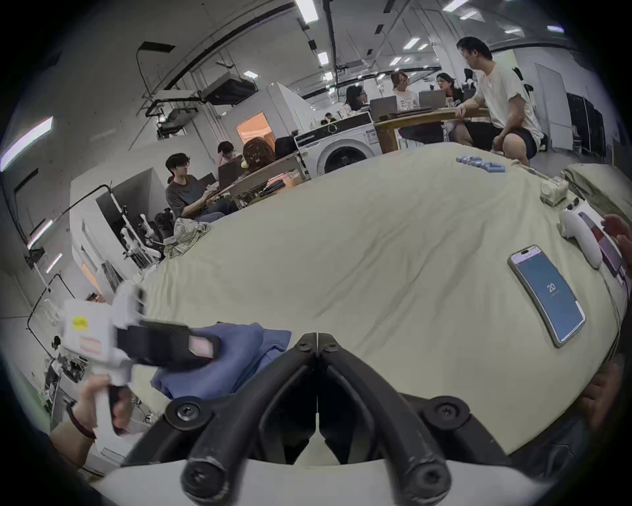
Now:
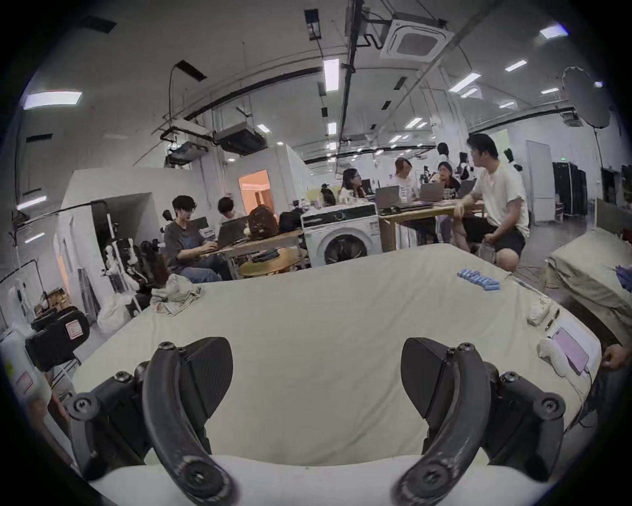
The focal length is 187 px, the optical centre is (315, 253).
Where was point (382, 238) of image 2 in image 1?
[382, 147]
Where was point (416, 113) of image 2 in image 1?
[412, 34]
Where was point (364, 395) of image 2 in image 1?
[336, 265]
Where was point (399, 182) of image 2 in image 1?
[397, 94]
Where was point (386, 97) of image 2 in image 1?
[377, 21]
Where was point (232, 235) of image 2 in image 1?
[233, 175]
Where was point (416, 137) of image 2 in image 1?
[420, 59]
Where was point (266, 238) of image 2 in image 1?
[264, 166]
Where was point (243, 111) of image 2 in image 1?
[223, 64]
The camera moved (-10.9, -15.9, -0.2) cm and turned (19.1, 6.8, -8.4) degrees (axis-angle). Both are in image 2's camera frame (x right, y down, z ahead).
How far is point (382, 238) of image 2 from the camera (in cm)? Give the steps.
Match in image 1: (382, 147)
Lens distortion: too large to triangulate
Depth ≈ 145.2 cm
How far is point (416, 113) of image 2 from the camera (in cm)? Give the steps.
Match in image 1: (412, 34)
Lens distortion: too large to triangulate
Depth ≈ 506.0 cm
